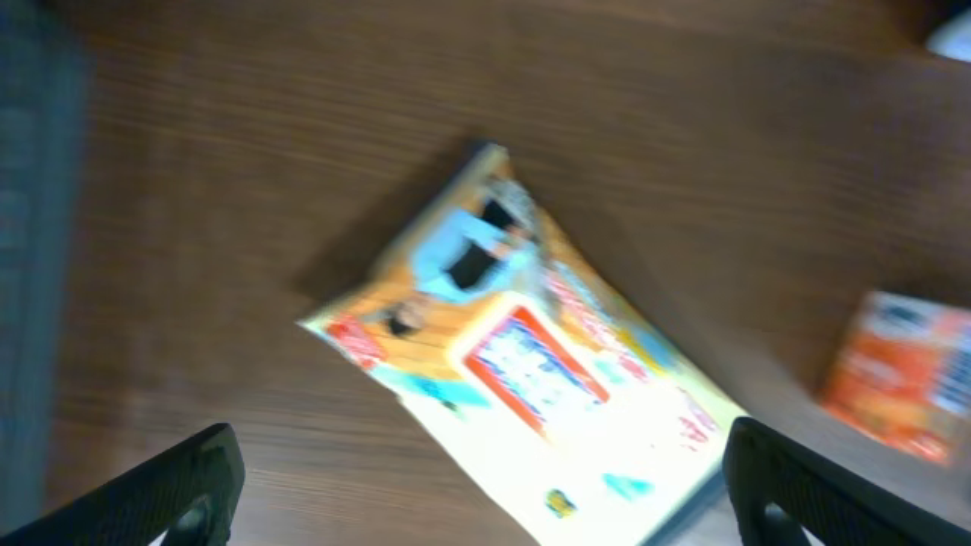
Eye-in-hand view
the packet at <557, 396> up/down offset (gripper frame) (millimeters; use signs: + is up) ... -97
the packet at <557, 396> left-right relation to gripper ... right
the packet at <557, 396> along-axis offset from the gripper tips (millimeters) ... 131
